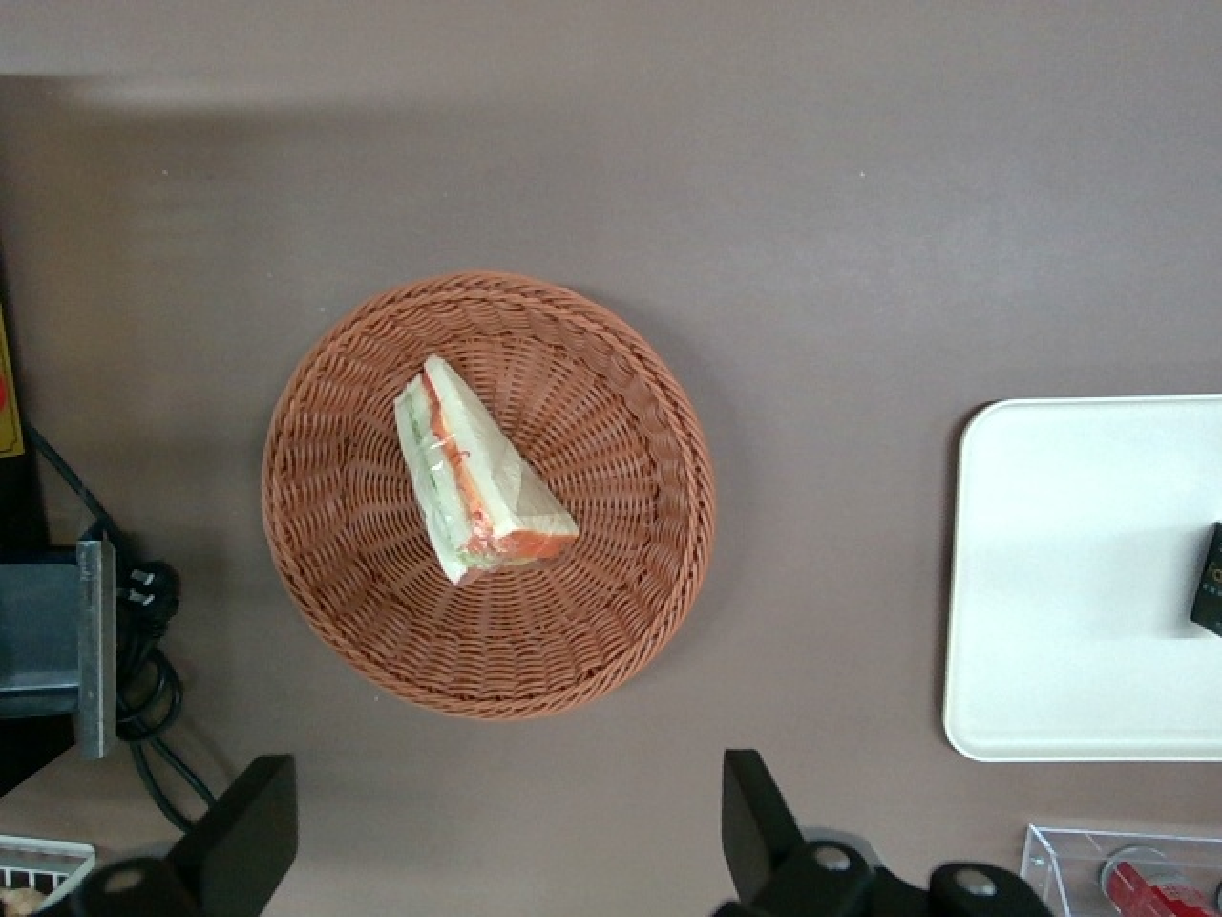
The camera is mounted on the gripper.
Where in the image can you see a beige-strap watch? can't see any beige-strap watch
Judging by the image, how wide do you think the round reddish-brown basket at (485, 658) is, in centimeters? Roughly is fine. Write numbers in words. twenty-nine centimetres
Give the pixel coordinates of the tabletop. (860, 211)
